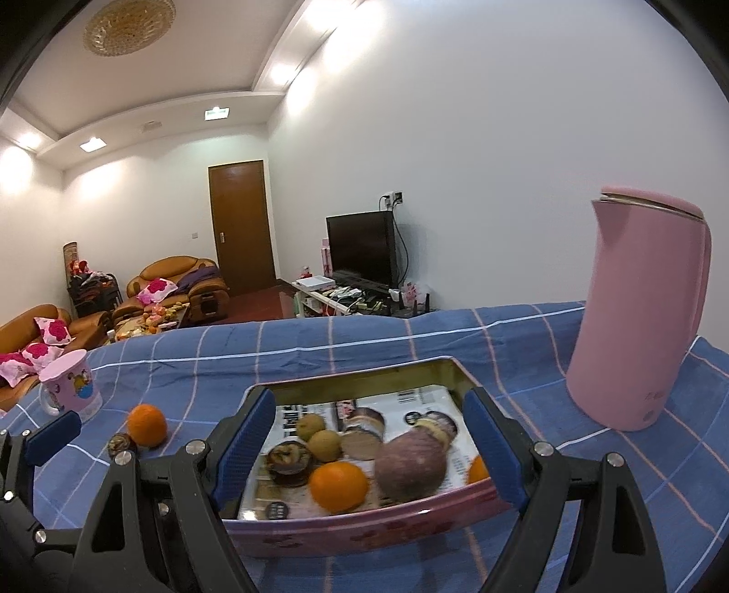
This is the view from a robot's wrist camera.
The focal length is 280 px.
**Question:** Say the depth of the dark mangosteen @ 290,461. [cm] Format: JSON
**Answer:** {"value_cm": 18.3}

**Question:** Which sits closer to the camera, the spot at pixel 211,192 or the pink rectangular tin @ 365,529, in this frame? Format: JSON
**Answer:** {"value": "pink rectangular tin @ 365,529"}

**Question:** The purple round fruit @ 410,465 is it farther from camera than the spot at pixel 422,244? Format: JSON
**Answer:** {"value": false}

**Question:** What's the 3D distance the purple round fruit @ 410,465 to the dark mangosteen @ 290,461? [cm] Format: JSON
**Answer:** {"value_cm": 9.3}

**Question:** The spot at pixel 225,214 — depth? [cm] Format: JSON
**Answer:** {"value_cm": 369.7}

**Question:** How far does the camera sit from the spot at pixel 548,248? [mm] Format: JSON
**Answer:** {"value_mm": 899}

